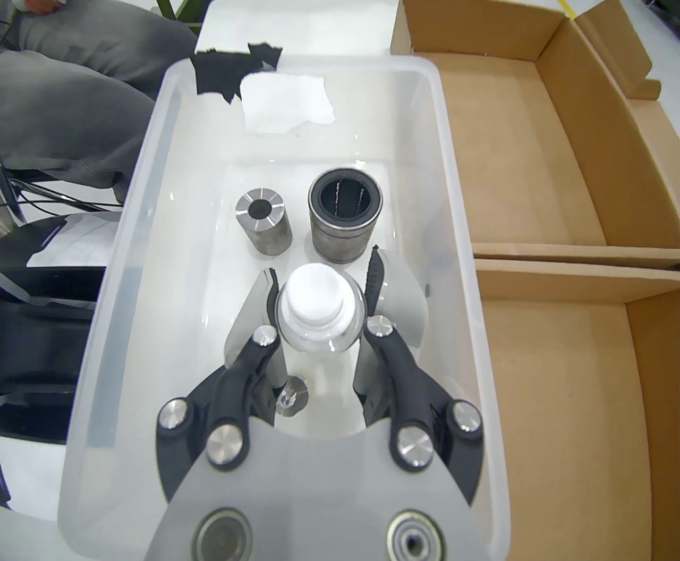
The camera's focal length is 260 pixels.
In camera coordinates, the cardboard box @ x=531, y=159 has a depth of 0.273 m.
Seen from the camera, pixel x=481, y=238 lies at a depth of 0.244 m.
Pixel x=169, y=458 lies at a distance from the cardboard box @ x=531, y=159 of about 0.379 m.
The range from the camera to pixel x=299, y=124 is 0.228 m.
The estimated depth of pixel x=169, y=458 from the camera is 0.061 m.
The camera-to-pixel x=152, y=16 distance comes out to 0.438 m.
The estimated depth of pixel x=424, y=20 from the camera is 0.291 m.
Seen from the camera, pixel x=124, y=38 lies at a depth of 0.423 m.
